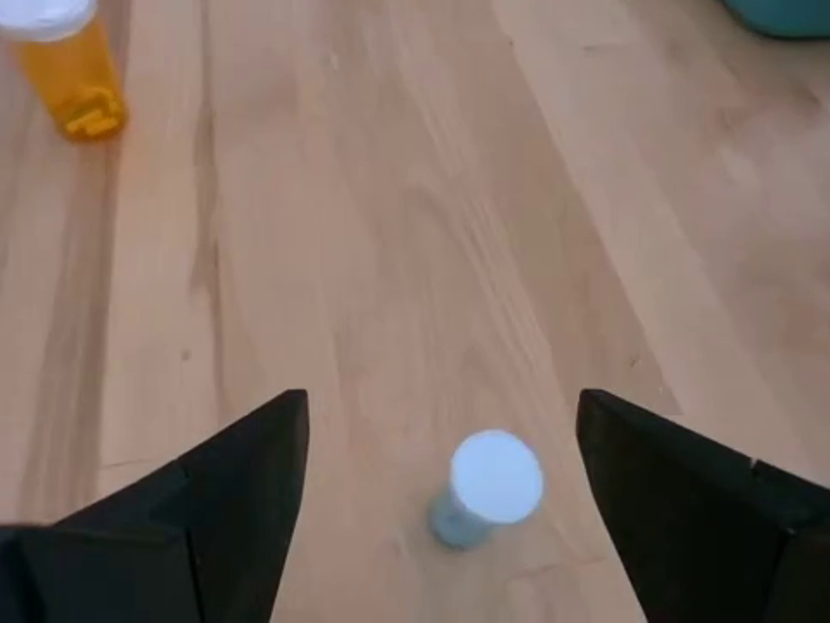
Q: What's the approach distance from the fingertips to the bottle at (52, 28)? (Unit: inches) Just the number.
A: 6.6
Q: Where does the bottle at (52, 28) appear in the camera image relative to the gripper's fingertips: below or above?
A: above
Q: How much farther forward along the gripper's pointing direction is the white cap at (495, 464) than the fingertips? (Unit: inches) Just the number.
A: 1.5
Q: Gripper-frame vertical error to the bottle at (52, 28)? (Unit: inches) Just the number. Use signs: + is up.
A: 3.4
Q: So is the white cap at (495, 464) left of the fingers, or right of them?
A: right
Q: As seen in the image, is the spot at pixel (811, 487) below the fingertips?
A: yes
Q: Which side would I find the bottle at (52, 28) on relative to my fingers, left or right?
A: left
